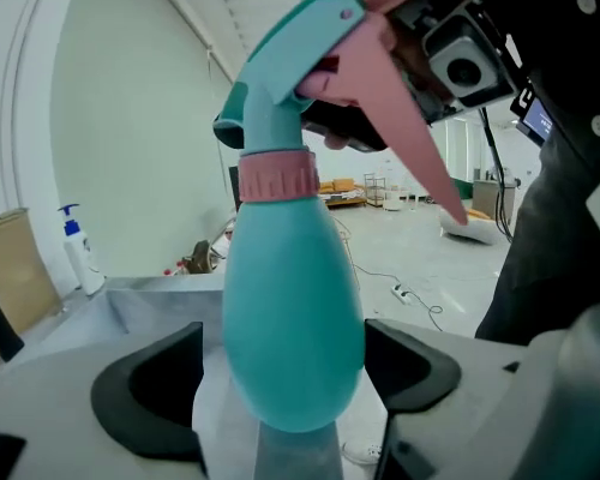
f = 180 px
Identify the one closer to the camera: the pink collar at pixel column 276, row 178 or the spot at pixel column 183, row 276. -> the pink collar at pixel column 276, row 178
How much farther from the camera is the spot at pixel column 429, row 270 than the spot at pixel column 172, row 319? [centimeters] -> 122.5cm
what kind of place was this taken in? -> a bright indoor room with white walls
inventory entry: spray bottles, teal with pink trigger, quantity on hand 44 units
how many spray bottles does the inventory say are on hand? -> the inventory lists 44 units on hand.
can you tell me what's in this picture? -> a gripper is around a teal spray bottle with a pink trigger, with a person in dark clothes on the right and a bright room behind.
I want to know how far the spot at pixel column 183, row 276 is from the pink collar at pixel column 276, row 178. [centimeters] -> 30.6cm
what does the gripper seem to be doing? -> gripping a spray bottle
